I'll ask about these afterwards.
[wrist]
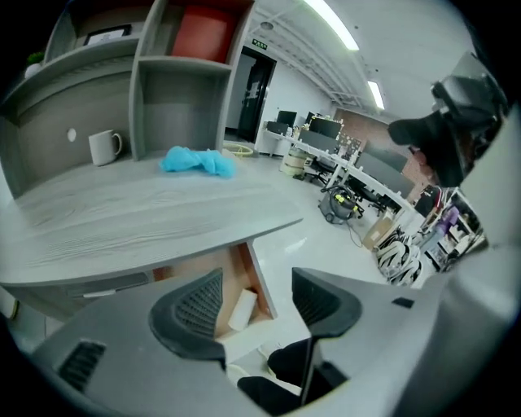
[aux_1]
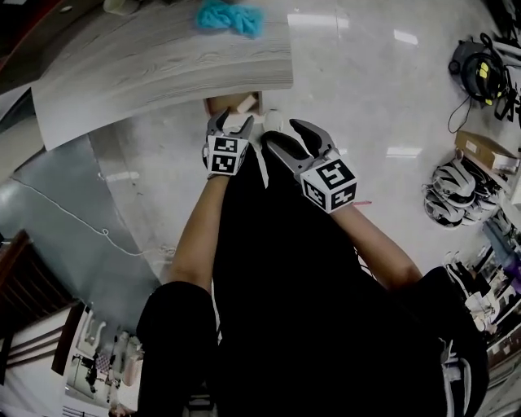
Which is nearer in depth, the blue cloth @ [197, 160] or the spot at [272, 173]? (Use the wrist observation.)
the blue cloth @ [197, 160]

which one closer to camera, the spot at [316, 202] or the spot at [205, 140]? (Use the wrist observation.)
the spot at [205, 140]

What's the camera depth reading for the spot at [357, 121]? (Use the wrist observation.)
roughly 3002 millimetres

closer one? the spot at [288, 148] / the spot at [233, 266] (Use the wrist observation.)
the spot at [233, 266]

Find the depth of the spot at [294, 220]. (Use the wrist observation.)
roughly 199 millimetres

